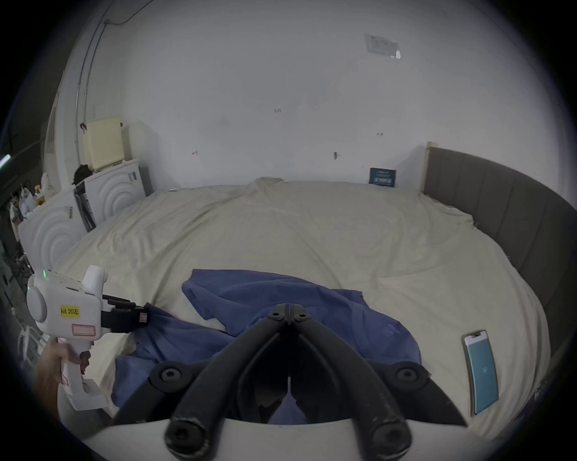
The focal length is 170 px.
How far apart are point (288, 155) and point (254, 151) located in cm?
21.7

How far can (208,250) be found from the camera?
1.383ft

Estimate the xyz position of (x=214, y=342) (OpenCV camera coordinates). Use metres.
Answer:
(-0.107, 0.163, 0.199)

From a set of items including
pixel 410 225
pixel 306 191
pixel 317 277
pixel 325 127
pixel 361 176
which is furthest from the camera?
pixel 361 176

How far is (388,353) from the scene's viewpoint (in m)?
0.158

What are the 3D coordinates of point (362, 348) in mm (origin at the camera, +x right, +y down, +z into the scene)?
(101, 160, 182)

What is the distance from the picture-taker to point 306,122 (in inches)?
34.20

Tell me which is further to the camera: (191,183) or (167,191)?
(191,183)

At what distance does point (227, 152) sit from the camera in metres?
1.026

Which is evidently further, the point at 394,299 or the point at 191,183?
the point at 191,183

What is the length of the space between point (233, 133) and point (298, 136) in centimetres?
42.4

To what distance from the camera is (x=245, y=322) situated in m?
0.243

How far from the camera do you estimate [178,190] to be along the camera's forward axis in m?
1.039

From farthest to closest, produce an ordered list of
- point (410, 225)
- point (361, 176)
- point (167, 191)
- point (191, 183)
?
1. point (191, 183)
2. point (167, 191)
3. point (361, 176)
4. point (410, 225)

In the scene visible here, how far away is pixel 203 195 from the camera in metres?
0.851

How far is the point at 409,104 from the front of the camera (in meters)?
0.670

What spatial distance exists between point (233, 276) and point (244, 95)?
1.066m

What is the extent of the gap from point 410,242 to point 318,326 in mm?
441

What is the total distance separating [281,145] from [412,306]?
39.75 inches

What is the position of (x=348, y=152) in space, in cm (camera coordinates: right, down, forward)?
(35.9, -46.5, 91.2)

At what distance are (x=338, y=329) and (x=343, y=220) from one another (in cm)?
38.0

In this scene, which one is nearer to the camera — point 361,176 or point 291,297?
point 291,297

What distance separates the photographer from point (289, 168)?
3.345 feet
